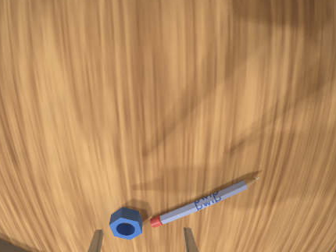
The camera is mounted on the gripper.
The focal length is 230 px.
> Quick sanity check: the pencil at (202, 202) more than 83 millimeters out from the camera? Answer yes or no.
yes
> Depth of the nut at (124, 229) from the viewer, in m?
0.190 meters
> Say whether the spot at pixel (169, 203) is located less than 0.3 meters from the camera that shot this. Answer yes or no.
yes
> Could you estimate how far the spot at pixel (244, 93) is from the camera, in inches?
6.1 inches
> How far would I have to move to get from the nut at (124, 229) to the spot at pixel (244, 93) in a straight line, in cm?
15.2 centimeters
